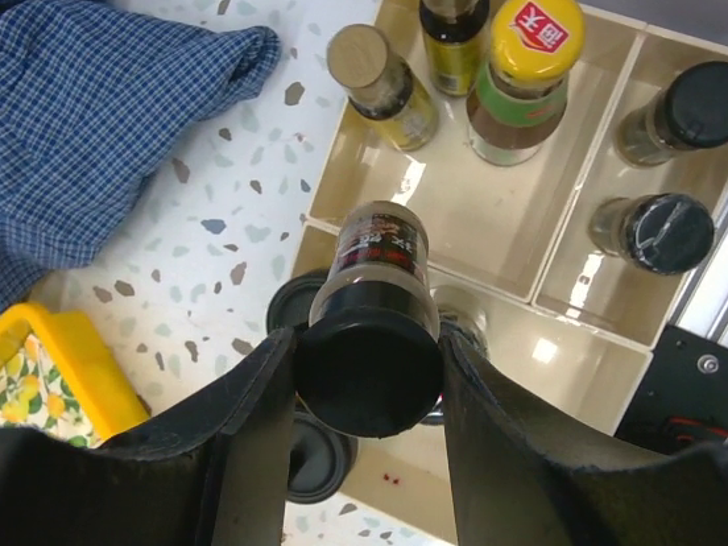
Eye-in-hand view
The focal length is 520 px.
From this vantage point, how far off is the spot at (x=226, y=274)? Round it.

It's 17 inches away.

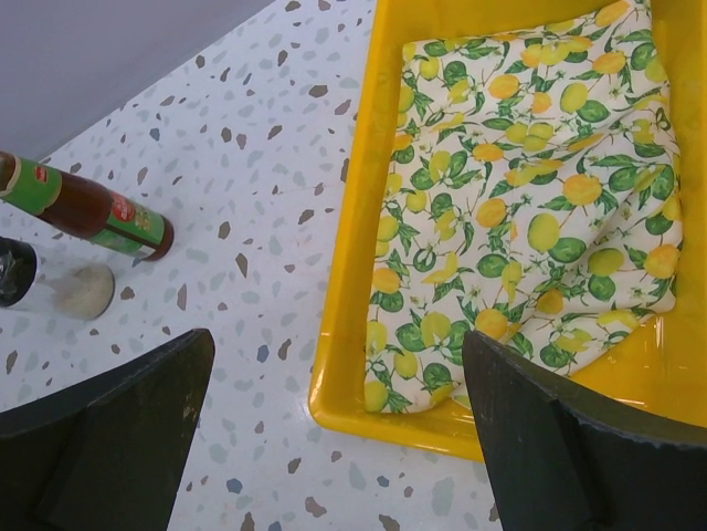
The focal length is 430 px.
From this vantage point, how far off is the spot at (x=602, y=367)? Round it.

It's 12 inches away.

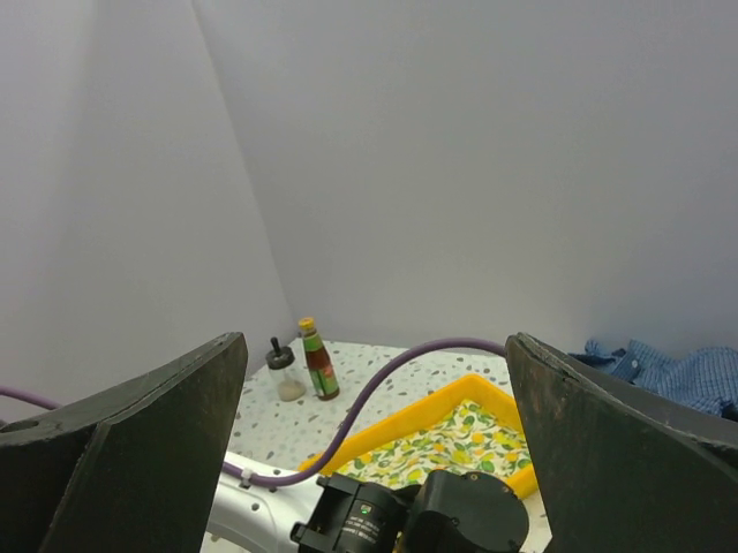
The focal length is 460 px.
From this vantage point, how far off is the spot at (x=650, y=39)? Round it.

It's 26 inches away.

